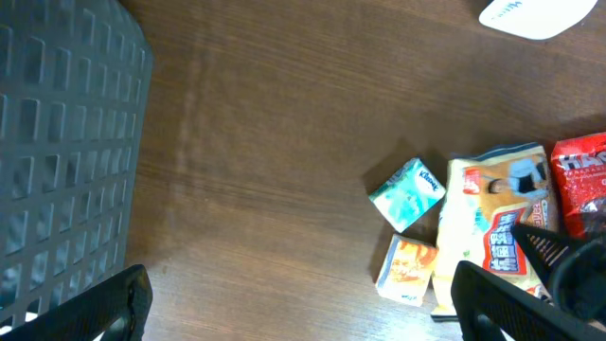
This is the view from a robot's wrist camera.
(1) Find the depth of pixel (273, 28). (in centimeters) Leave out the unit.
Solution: 36.7
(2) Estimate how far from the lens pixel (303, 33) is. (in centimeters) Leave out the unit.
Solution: 36.7
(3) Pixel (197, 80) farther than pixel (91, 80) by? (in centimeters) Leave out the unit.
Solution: 12.0
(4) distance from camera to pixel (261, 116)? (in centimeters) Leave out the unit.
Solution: 37.6
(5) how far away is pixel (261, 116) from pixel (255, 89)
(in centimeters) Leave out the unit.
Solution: 3.4
